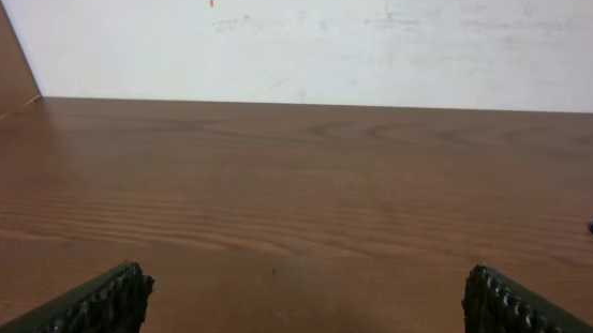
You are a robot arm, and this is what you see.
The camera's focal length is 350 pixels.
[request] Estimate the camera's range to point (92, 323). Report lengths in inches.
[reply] about 3.0 in
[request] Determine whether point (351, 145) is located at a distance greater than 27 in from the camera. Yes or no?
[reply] no
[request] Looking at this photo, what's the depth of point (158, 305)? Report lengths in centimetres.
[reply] about 27.5 cm
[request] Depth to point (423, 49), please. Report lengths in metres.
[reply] about 0.539 m
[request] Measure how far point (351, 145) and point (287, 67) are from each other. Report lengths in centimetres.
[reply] about 18.6 cm
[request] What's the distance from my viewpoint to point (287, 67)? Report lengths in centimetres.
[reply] about 57.7 cm
